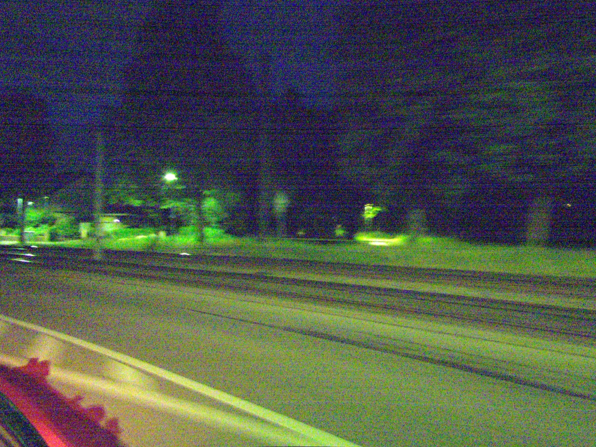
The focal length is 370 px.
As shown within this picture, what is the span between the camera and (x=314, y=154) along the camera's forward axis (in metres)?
25.6

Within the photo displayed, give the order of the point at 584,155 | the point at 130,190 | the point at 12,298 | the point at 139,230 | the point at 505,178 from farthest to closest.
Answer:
the point at 139,230
the point at 130,190
the point at 505,178
the point at 584,155
the point at 12,298

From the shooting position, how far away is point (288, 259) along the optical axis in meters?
17.6

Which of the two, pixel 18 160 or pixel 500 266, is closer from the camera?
pixel 500 266

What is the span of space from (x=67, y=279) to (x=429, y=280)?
10506 millimetres

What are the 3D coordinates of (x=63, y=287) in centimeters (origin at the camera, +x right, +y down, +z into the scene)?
(-616, 162, 983)

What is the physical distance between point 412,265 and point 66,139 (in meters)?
16.1

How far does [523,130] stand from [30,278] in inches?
639

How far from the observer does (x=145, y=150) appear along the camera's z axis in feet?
75.0

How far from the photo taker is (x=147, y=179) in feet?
79.8

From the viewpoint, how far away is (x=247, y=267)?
48.0 ft

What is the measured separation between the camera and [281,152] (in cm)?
2940

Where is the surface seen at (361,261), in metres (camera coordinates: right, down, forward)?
(2.61, 1.53, 15.33)

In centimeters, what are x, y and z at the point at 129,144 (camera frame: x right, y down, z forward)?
(-1094, -498, 2418)

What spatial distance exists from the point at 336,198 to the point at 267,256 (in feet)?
37.0

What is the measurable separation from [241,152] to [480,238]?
1713cm

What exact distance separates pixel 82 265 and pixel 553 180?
2071 cm

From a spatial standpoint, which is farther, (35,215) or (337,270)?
(35,215)

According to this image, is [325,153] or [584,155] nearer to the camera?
[584,155]

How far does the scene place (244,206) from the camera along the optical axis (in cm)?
3424

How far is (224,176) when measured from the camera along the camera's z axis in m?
21.8

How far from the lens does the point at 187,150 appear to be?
2307 centimetres

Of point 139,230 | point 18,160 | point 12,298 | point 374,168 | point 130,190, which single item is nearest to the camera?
point 12,298
